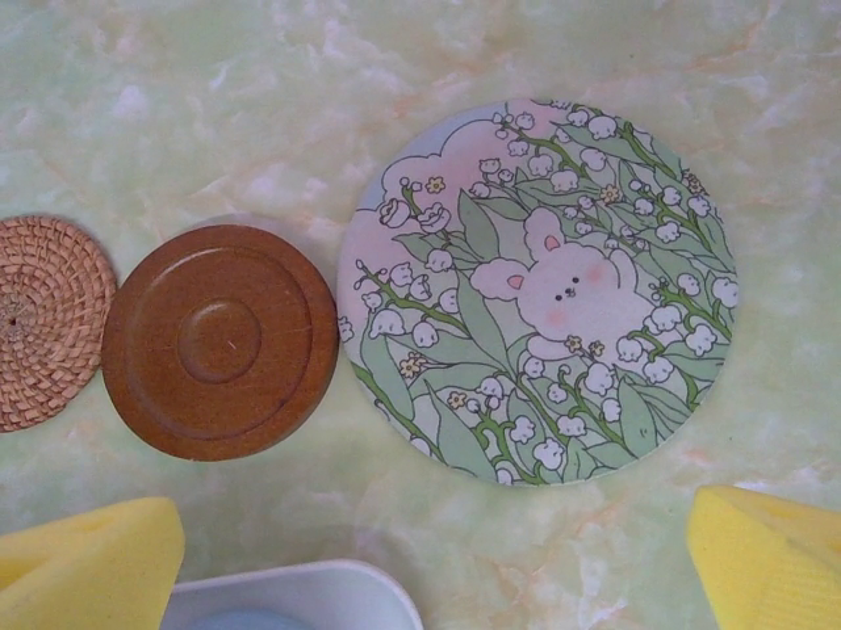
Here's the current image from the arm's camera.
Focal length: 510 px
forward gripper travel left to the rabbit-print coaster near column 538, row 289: 0.146 m
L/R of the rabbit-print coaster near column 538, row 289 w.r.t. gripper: Right
